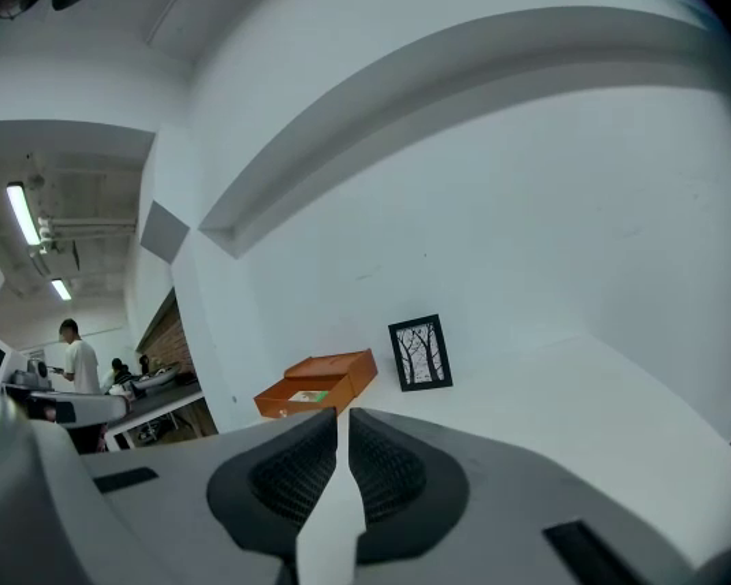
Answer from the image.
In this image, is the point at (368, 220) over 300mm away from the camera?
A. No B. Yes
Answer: B
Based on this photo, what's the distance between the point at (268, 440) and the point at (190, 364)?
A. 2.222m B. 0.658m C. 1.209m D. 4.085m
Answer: A
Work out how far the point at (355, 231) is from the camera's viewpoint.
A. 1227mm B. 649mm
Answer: B
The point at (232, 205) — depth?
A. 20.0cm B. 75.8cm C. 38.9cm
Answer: B
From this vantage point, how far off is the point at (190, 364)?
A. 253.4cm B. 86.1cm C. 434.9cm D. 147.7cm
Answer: D
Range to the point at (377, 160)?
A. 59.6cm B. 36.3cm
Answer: A
